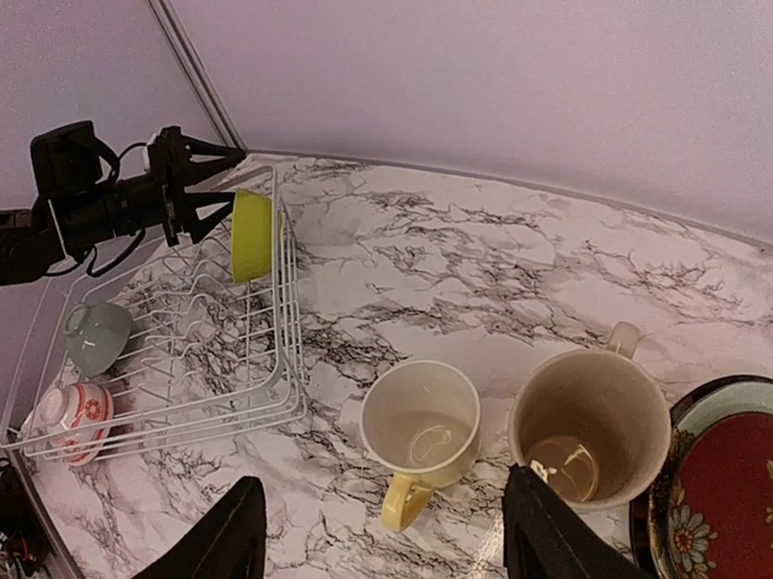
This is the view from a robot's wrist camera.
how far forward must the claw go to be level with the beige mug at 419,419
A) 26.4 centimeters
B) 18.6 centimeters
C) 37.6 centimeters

B)

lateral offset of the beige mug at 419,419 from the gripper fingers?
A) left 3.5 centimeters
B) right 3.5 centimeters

B)

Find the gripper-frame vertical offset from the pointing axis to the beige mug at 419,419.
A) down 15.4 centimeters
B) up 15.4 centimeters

A)

